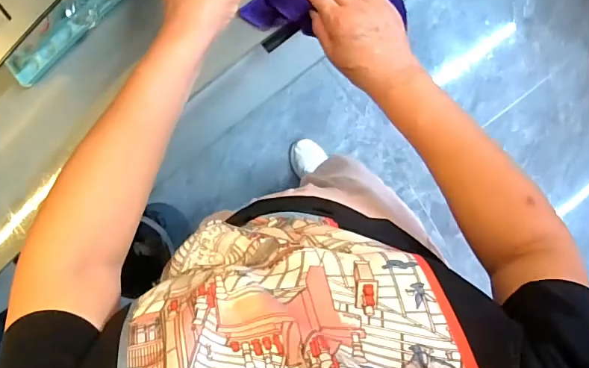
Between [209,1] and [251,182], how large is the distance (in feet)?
3.291

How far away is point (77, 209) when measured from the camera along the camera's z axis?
1.027ft

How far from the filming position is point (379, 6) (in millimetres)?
426

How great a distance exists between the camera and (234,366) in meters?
0.236

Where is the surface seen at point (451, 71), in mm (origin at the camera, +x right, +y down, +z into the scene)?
(469, -335, 1270)

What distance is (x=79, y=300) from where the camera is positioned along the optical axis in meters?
0.288

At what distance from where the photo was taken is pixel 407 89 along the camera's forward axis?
42.3cm

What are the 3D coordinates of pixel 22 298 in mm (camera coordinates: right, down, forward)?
(-192, 79, 278)

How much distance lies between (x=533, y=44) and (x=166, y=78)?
1.280m

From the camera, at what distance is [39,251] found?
0.296 m

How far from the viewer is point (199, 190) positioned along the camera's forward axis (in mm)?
1377

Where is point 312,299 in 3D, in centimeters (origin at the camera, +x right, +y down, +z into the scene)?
(1.2, 7.0, 27.6)

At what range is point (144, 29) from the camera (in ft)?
1.542

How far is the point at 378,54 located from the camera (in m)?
0.424
